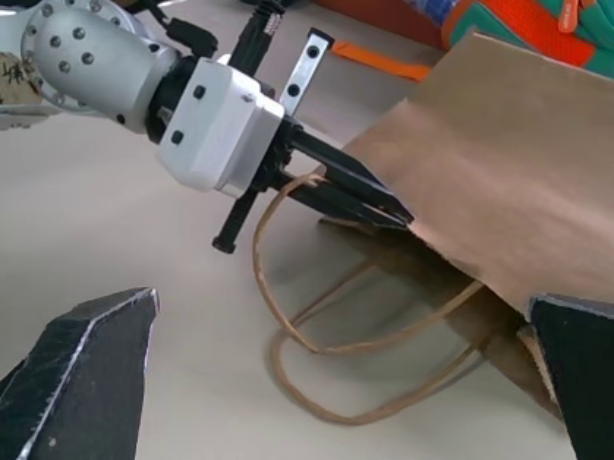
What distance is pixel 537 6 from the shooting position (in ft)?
1.412

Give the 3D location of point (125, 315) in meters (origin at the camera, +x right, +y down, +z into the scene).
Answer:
(-0.028, 0.013, 0.088)

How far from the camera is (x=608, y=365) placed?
80 mm

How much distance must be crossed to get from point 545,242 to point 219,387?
171 mm

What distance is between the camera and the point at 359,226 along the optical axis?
36.1 centimetres

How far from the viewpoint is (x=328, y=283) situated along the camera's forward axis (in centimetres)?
32.7

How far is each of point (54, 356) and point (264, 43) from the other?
23.2 cm

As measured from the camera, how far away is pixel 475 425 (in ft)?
0.842

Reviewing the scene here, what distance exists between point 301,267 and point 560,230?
141 millimetres

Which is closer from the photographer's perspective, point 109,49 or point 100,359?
point 100,359

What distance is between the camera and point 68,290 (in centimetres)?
32.4

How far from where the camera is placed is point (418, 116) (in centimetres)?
35.9

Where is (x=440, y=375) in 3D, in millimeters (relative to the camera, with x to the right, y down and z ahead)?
(64, 70, 273)

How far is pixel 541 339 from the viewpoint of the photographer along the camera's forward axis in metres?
0.099

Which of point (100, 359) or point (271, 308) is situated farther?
point (271, 308)

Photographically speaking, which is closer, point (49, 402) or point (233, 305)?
point (49, 402)

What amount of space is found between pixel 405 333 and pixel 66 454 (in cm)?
24.8

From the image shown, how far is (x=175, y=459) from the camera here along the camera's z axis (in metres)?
0.245

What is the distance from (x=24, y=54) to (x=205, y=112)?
9.8cm

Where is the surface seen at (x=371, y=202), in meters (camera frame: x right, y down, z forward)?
(0.032, -0.013, 0.289)

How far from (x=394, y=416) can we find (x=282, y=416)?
5.2cm
